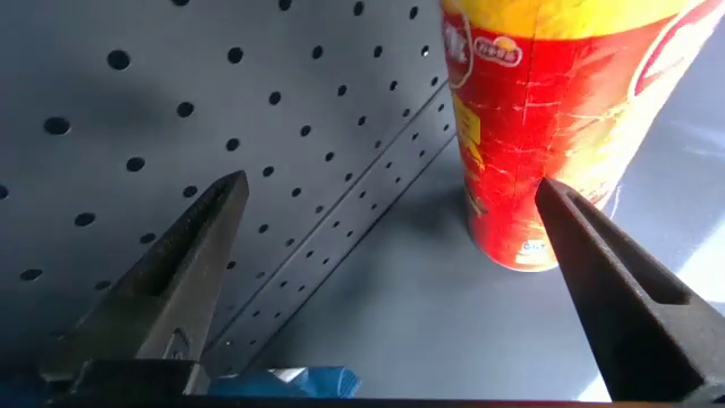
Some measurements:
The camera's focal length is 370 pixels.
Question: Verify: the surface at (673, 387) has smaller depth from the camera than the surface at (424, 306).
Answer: Yes.

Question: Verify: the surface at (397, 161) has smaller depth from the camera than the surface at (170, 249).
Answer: No.

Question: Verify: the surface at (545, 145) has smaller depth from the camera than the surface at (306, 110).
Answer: Yes.

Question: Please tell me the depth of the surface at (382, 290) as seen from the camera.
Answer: About 9.7 in.

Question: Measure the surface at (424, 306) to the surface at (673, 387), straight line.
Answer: About 6.7 in.

